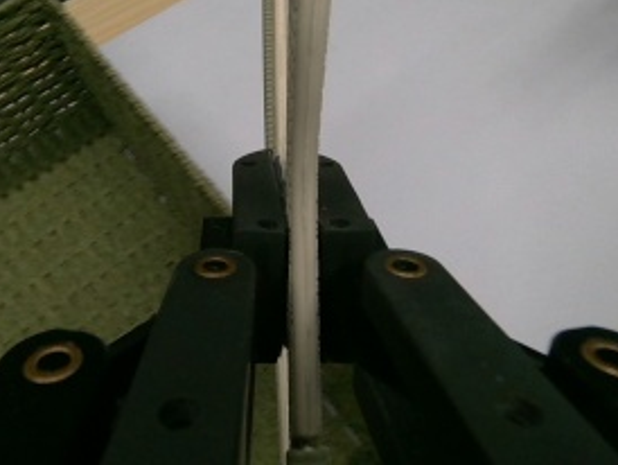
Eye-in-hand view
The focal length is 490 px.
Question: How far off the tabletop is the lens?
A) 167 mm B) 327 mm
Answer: B)

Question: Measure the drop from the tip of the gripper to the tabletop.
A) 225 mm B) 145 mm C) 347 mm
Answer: A)

